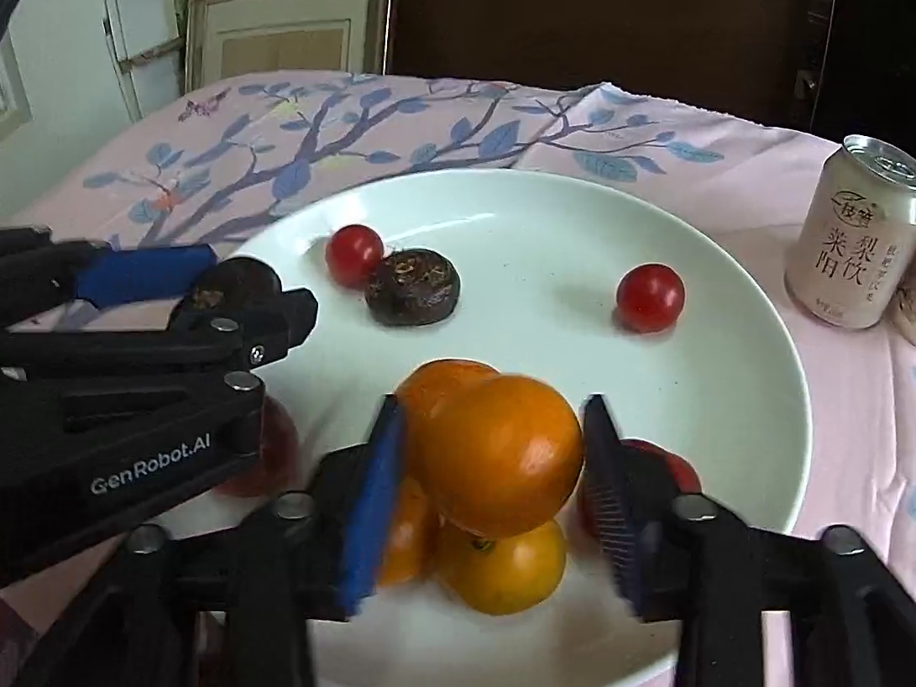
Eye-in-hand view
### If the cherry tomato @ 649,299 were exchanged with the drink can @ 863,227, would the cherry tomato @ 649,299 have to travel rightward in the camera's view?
Yes.

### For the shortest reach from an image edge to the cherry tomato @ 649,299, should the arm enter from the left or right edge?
Right.

